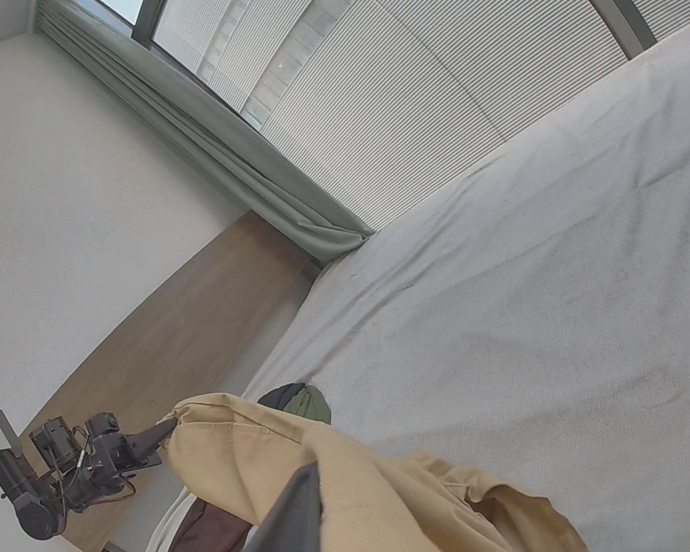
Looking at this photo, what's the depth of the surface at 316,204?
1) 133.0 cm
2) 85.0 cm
1
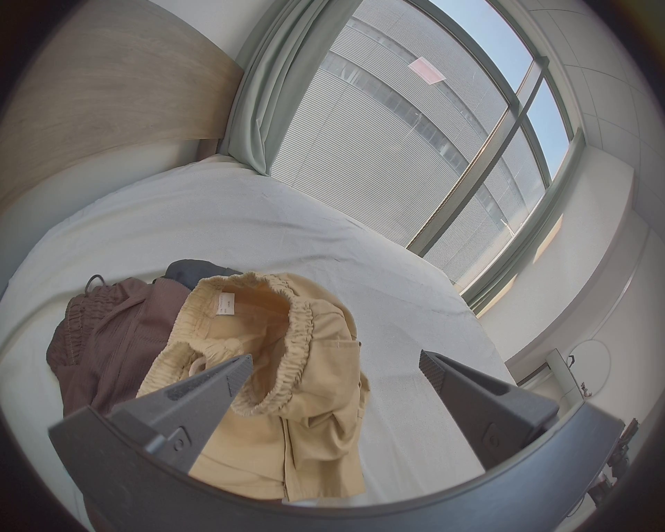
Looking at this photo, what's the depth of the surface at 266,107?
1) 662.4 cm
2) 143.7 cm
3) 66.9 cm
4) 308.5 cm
3
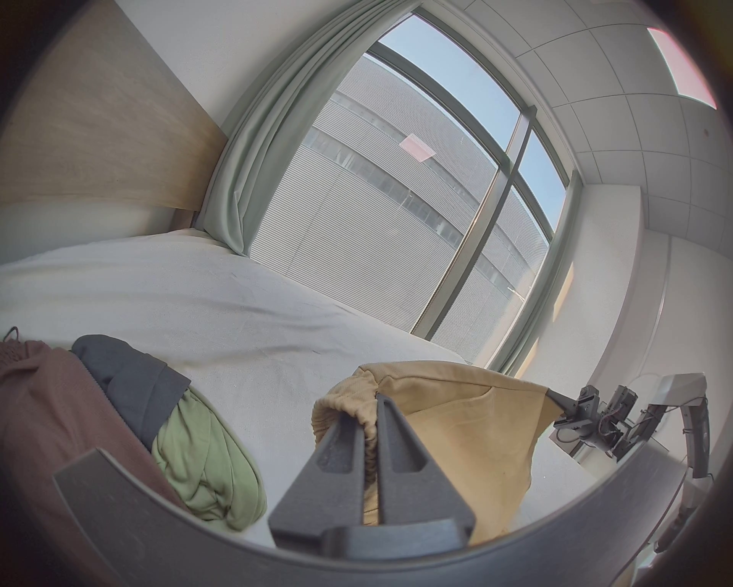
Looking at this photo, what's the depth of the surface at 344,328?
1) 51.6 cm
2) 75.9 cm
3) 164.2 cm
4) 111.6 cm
2
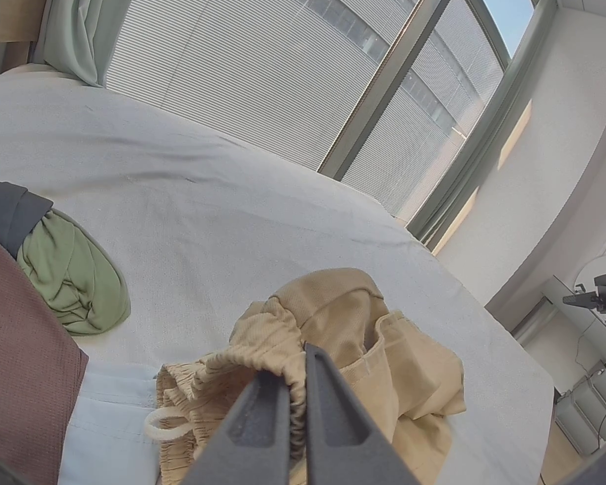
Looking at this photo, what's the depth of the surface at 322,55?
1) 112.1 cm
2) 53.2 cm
1
